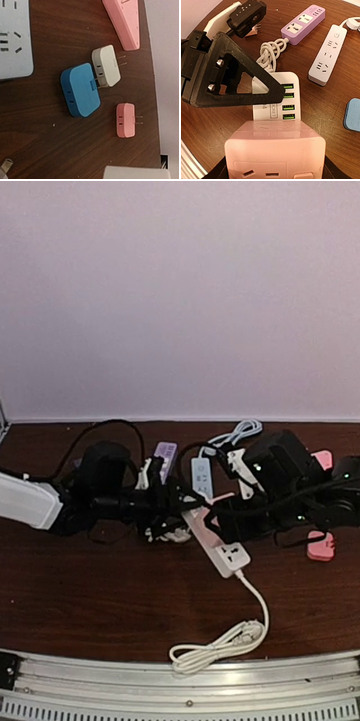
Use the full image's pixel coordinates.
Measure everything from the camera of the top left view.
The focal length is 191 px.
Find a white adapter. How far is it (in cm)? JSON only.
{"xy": [106, 65], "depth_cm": 29.3}
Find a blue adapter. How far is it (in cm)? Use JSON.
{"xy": [79, 89], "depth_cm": 23.3}
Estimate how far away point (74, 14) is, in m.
0.245
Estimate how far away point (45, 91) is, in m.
0.202
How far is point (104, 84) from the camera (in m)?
0.300
